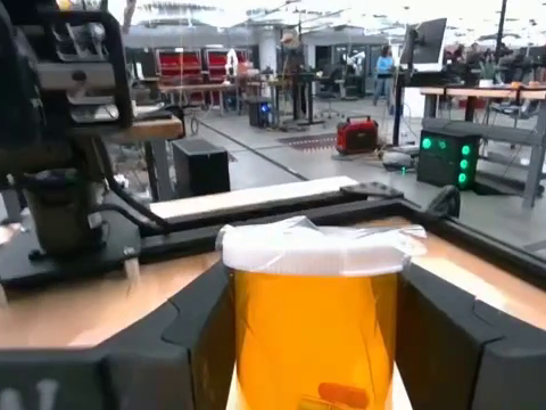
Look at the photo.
Camera-to-point (286, 368) range?
=> 0.087m
The orange bottle seen at (315, 325) is it farther from camera than point (511, 85)? Reply YES or NO.
=> NO
Work out how far point (113, 44) is from the camera's viewpoint.
=> 0.192m
distance from the orange bottle seen at (315, 325) to point (79, 91)?
=> 0.179m
Give me the range from the camera to point (126, 227).
=> 0.385m
Not the pixel distance, the real one: how far is point (126, 227) from point (511, 85)?
=> 3.191m
distance camera point (510, 252)
=> 0.317m
